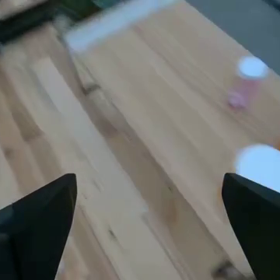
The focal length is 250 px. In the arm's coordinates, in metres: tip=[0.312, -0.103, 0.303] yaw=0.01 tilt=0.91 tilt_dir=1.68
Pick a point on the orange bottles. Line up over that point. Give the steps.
Orange bottles: pixel (267, 168)
Where the gripper would land: (161, 261)
Offset right in the image ≈ 0.092 m
Offset up in the image ≈ 0.046 m
Image right, in the arm's axes = (cos(yaw), sin(yaw)) = (cos(0.01), sin(0.01)) = (1.000, 0.010)
Image up, in the arm's axes = (-sin(yaw), cos(yaw)) = (-0.010, 1.000)
Move = offset right × image right + offset up × image up = 0.092 × (1.000, 0.010) + 0.046 × (-0.010, 1.000) = (0.092, 0.047) m
Target = tip + move = (0.312, -0.103) + (0.092, 0.047) = (0.404, -0.056) m
Distance to move = √(0.092² + 0.047²) = 0.103 m
Already lined up (within 0.02 m)? 0.103 ≥ 0.02, so no
